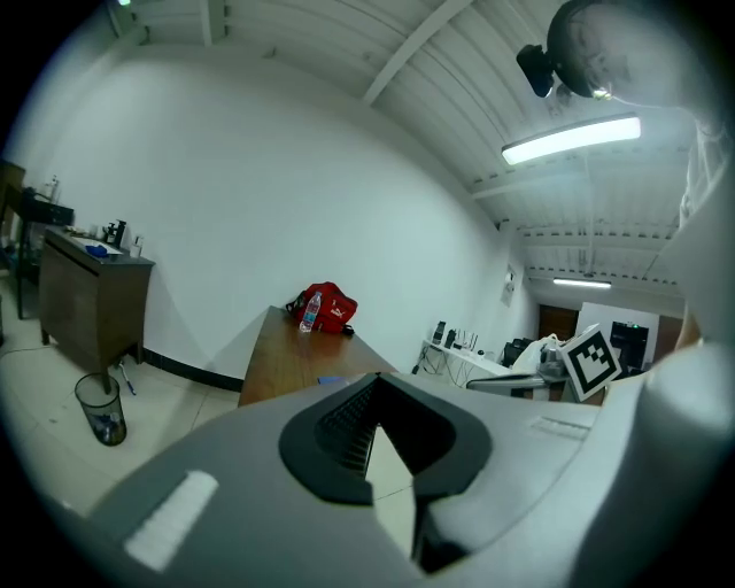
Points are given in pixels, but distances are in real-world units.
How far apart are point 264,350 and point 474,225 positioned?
2537 mm

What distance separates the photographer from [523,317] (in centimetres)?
317.7

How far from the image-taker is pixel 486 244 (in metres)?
2.204

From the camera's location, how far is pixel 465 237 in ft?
6.324

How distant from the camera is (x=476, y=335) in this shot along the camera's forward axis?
1.813 metres

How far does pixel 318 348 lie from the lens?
2.313 ft

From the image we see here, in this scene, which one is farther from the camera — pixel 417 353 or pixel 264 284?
pixel 417 353

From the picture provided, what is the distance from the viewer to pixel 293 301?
1.129 meters

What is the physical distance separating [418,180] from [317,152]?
971 mm

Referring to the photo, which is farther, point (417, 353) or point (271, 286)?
point (417, 353)

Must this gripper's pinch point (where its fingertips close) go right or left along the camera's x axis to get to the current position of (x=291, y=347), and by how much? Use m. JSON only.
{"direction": "left", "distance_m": 0.310}

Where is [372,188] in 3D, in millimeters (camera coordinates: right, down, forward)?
(14, -838, 1286)

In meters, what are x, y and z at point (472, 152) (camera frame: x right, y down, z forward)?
(1.114, -1.538, 1.432)

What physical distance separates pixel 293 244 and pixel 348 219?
44.1 centimetres

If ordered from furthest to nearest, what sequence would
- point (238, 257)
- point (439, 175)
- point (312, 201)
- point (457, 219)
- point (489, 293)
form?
point (489, 293), point (457, 219), point (439, 175), point (312, 201), point (238, 257)

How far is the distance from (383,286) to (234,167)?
1.410 meters

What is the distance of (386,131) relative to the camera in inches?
49.84

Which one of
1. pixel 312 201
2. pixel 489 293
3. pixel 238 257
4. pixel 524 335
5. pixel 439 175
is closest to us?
pixel 238 257

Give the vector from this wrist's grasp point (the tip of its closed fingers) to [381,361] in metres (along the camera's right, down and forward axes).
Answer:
(0.045, 0.286, 0.704)

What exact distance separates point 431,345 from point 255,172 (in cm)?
206.5

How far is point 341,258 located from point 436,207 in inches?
46.25

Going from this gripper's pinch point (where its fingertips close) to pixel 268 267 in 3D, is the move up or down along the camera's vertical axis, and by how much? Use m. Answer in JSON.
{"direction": "up", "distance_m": 0.216}

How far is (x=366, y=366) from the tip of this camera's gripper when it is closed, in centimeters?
63.7

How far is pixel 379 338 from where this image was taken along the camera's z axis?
150.0 cm

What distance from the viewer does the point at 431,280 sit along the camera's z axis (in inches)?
67.37

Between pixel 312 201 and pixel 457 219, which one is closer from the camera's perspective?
pixel 312 201

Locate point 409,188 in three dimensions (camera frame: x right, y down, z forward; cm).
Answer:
(35.6, -95.8, 145.2)
